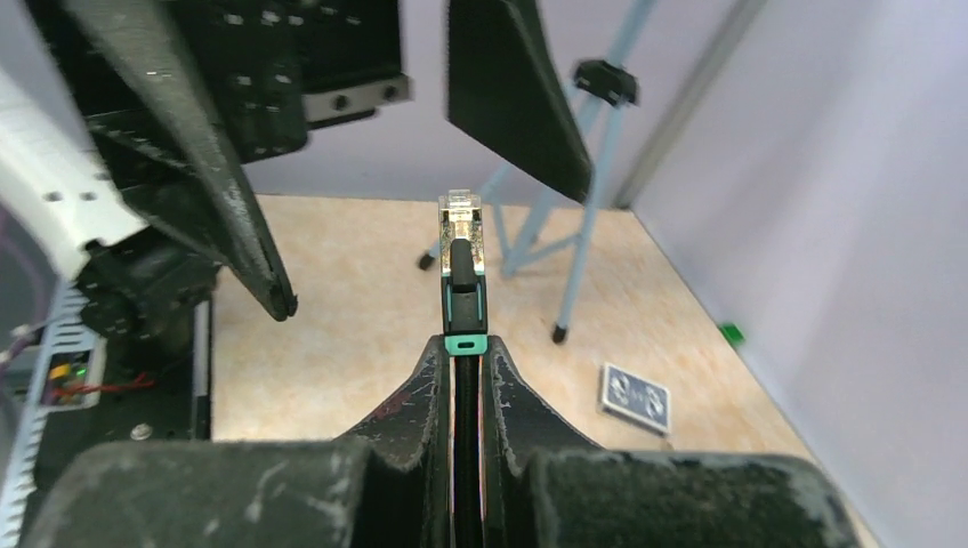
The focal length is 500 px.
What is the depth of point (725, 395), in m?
0.68
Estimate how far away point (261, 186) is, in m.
0.72
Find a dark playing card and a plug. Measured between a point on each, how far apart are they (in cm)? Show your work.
Dark playing card: at (636, 397), depth ≈ 60.0 cm
Plug: at (462, 233), depth ≈ 13.1 cm
Gap in the image plane ≈ 24.8 cm
Depth gap = 60.0 - 13.1 = 46.9 cm
Distance = sqrt(gap in the image plane^2 + depth gap^2) = sqrt(24.8^2 + 46.9^2) = 53.1 cm
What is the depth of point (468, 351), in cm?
12.5
